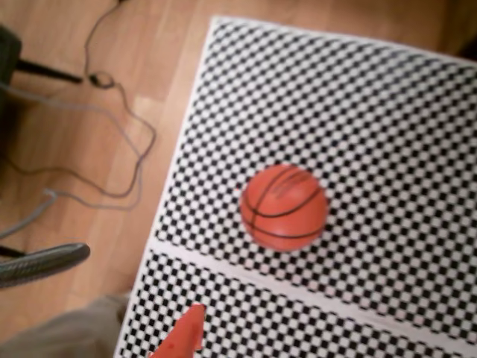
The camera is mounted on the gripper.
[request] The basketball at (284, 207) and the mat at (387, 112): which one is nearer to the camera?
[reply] Pretty sure it's the basketball.
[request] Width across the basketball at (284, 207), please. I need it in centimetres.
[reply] About 5.5 centimetres, judging by the image.
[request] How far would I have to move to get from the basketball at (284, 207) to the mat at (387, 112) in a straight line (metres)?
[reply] About 0.129 metres.
